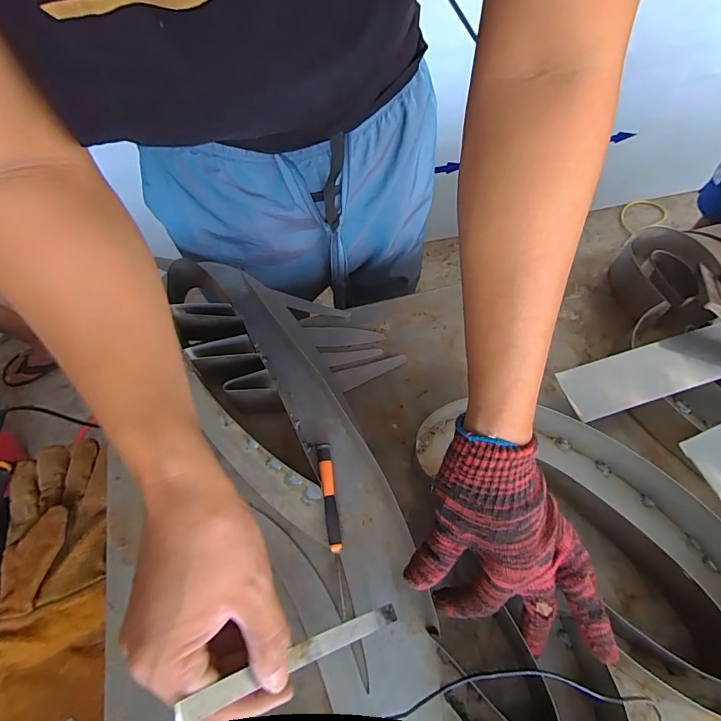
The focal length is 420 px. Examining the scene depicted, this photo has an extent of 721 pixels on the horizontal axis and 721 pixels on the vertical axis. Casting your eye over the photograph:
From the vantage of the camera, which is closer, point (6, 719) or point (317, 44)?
point (317, 44)

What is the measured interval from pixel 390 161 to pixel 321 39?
26.9 cm

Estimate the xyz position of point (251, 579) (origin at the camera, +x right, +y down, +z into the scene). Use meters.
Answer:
(-0.059, 0.118, 0.229)

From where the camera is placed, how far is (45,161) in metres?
0.269

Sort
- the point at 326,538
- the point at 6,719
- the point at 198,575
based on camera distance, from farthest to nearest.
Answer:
the point at 6,719
the point at 326,538
the point at 198,575

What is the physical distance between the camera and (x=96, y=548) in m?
0.513

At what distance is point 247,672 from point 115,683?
7.25 inches

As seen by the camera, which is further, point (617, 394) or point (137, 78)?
point (617, 394)

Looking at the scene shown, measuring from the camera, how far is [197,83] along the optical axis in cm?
24.9

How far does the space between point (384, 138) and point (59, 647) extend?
0.687m

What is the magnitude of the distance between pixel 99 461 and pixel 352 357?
0.382 meters

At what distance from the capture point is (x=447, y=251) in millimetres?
1507

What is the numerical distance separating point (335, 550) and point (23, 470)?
47.3 centimetres

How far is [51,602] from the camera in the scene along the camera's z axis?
0.494m

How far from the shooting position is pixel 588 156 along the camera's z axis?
25.7cm

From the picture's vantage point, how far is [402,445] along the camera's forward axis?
0.427 m

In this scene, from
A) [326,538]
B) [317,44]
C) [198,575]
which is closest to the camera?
[198,575]

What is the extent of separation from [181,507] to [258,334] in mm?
274

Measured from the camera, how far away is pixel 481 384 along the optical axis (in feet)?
0.966

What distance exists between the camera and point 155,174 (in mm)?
485

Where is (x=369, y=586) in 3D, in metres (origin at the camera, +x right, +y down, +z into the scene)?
(0.008, 0.195, 0.365)

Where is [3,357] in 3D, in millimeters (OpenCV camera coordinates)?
(-1176, -11, 1401)

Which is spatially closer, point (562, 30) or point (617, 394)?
point (562, 30)
